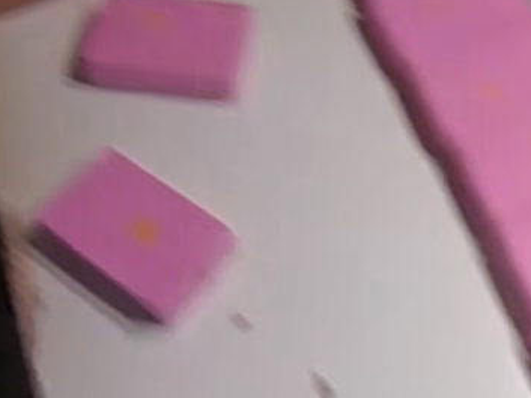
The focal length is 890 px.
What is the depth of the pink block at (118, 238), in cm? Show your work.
Edge pixels: (62, 189), (202, 291)
Physical size ≈ 7.1 cm
Size in pixels = √((202 − 62)² + (291 − 189)²) = 173 px
Depth = focal length × physical size ÷ size in pixels = 890 × 7.1 ÷ 173 = 36.5 cm
